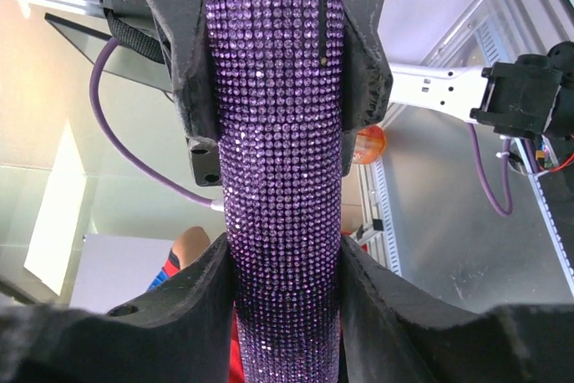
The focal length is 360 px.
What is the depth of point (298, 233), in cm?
10.7
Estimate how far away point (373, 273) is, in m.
0.10
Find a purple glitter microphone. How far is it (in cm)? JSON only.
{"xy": [276, 28], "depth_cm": 8.5}
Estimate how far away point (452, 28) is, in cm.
69.4
